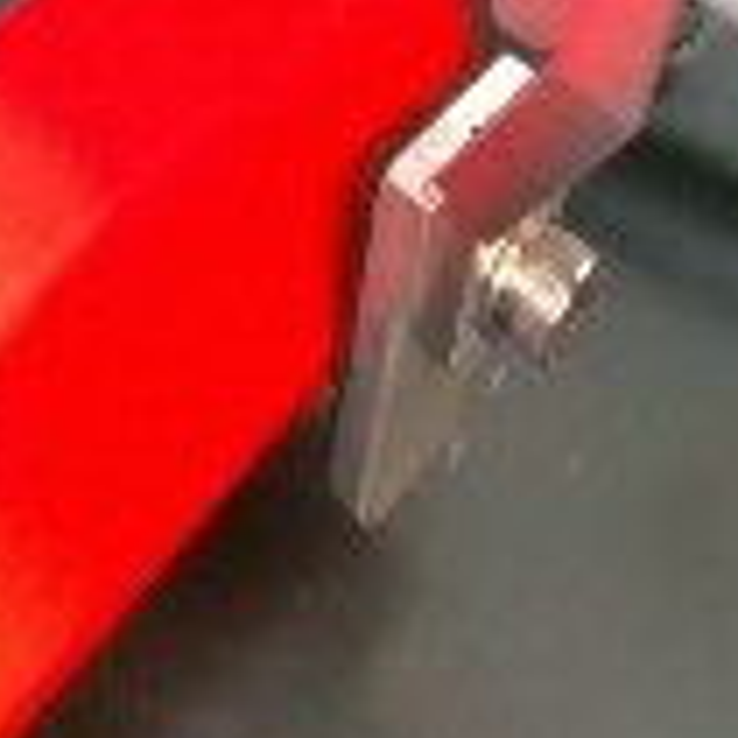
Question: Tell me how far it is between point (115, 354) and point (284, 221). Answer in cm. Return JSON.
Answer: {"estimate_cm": 2.5}

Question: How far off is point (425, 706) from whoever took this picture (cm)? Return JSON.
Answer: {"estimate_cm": 14.4}

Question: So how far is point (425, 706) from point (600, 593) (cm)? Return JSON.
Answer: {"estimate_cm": 2.9}

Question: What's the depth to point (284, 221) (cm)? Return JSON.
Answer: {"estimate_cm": 12.8}

